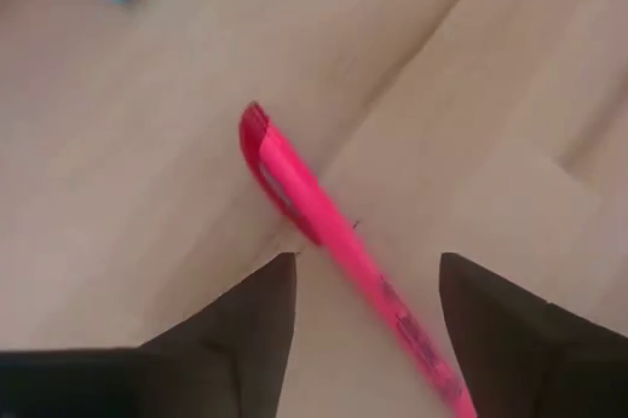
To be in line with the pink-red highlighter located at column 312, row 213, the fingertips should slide two centimetres to the left.
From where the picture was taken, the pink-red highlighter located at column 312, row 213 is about thirteen centimetres away.
